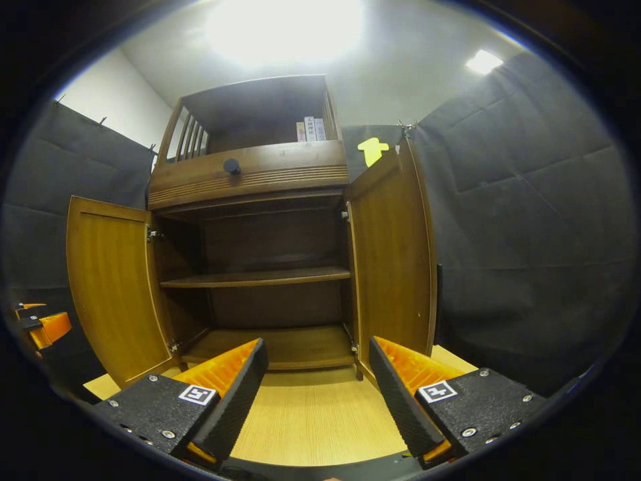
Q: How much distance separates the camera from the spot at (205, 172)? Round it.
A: 46 centimeters
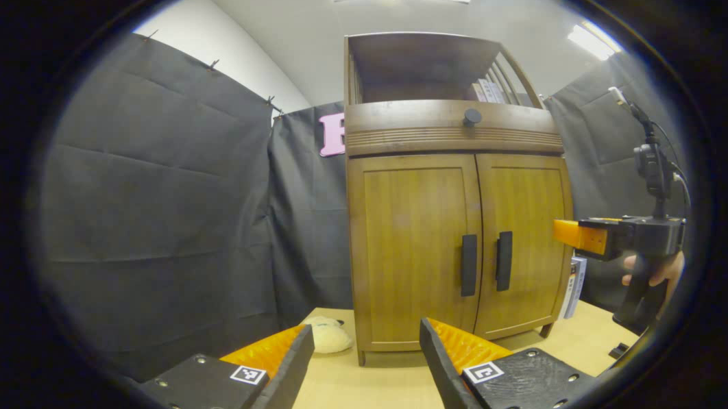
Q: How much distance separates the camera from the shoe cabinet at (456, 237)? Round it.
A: 45 centimeters
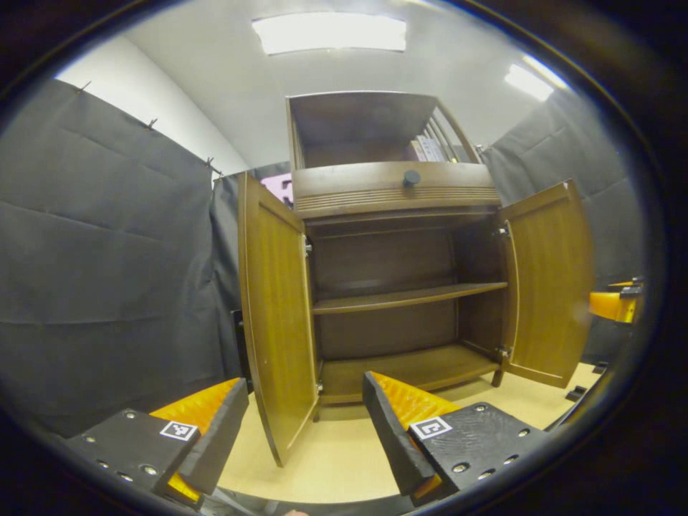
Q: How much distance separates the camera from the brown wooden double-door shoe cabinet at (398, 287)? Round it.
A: 89 centimeters
